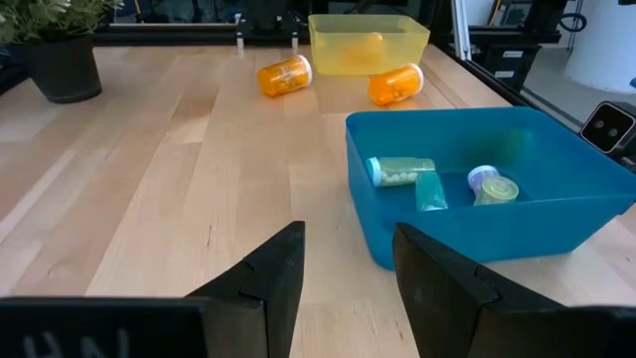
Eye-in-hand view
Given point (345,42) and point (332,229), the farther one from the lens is point (345,42).
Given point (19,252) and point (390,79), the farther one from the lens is point (390,79).
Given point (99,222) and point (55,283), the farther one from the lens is point (99,222).
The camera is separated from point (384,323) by 204 millimetres.
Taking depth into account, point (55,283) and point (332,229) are 199 millimetres apart.
